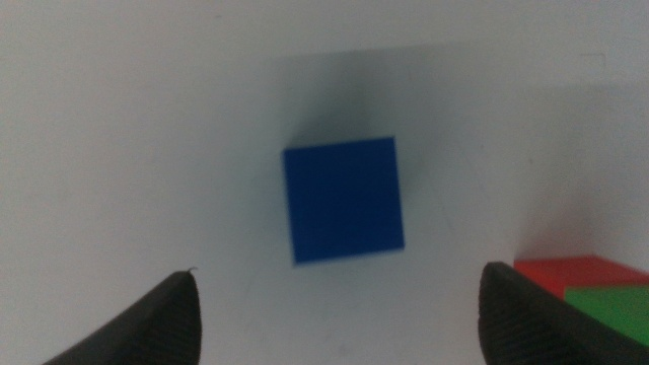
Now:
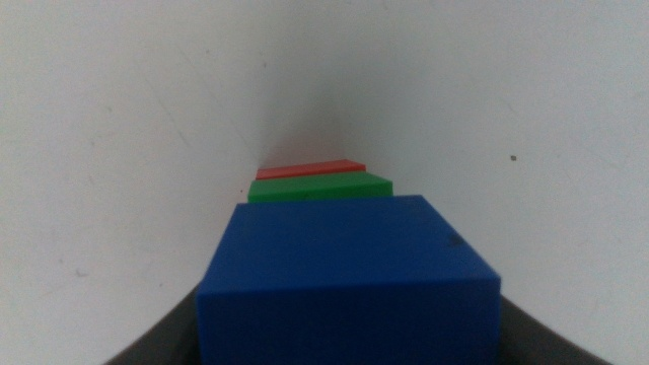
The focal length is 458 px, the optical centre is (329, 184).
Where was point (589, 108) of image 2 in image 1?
out of view
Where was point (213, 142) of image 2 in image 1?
[476, 230]
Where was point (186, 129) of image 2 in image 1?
[453, 216]
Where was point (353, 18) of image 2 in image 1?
[614, 124]
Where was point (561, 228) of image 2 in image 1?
out of view
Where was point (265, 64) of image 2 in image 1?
[531, 161]
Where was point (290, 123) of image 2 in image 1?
[548, 217]
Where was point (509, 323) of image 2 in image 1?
on the gripper
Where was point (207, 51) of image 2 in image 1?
[481, 146]
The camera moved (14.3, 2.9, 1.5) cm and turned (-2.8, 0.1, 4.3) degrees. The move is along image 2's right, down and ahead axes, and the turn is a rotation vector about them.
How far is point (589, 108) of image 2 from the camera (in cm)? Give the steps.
Same point in image 1: out of view, so can't triangulate
Depth: about 25.8 cm
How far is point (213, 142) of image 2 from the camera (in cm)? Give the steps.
Same point in image 1: (476, 230)
Lens distortion: small
Without the rotation = (476, 230) rotated by (2.8, -0.1, -4.3) degrees = (477, 196)
Parallax in x = 477 - 213 = 264 px
Pixels from centre = 477 - 329 = 148 px
Depth = (focal length * move right - pixels from centre * move ahead) / parallax = (458 * 14.3 - 148 * 1.5) / 264 = (6549.4 - 222) / 264 = 6327.4 / 264 = 24.0 cm
